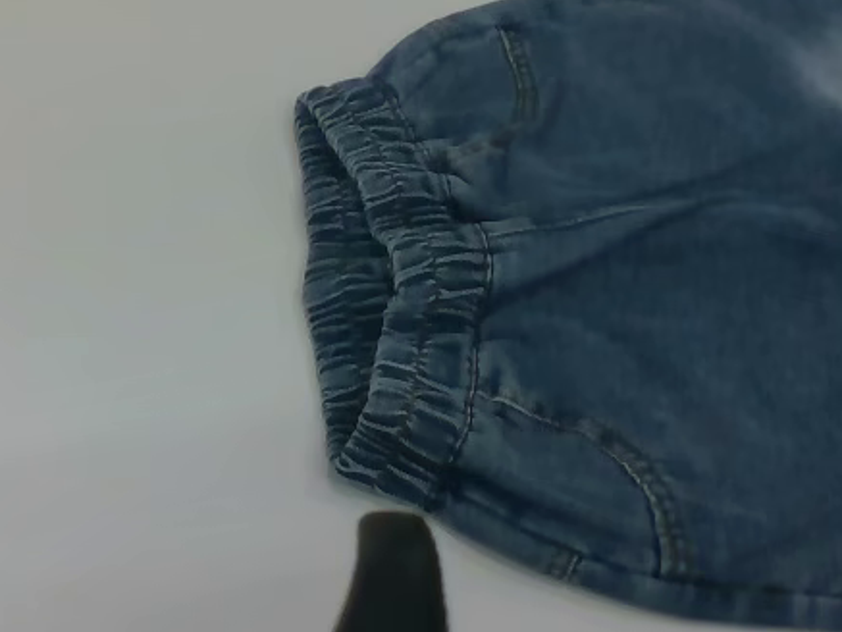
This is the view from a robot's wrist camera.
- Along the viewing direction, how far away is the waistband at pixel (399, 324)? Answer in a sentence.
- The z-distance from the camera to the waistband at pixel (399, 324) is 0.524 meters.
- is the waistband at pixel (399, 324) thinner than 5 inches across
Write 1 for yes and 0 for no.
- 1
